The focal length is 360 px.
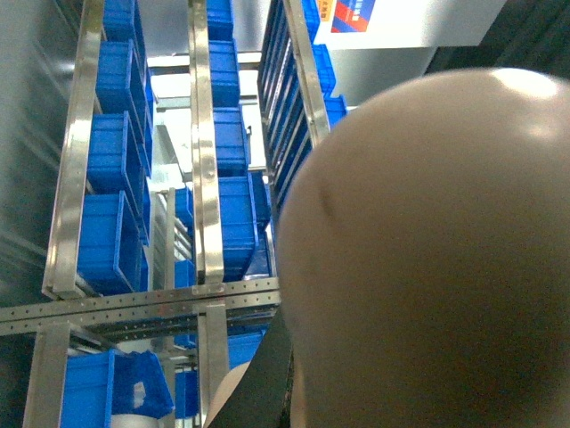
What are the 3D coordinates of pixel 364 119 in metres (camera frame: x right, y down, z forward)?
(0.013, -0.019, 0.065)

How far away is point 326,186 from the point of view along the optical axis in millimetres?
62

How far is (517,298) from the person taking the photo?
5.0 centimetres

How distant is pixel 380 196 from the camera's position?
0.184 ft

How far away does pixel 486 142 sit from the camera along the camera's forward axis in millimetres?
53

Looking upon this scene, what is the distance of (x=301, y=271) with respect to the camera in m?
0.065

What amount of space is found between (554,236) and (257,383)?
0.062 m

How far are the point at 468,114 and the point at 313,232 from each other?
3.1cm

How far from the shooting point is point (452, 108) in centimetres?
5.7

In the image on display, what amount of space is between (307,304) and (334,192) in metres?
0.020

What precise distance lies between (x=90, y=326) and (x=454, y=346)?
64.37 inches

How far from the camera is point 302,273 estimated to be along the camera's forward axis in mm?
64

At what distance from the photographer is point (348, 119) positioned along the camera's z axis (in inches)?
2.71

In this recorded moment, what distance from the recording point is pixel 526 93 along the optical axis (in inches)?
2.23

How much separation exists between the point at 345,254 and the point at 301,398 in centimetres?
3.5

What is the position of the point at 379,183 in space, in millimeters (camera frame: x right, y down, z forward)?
(14, -6, 57)

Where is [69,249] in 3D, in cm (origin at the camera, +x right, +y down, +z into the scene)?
(-86.0, 10.2, 137.2)
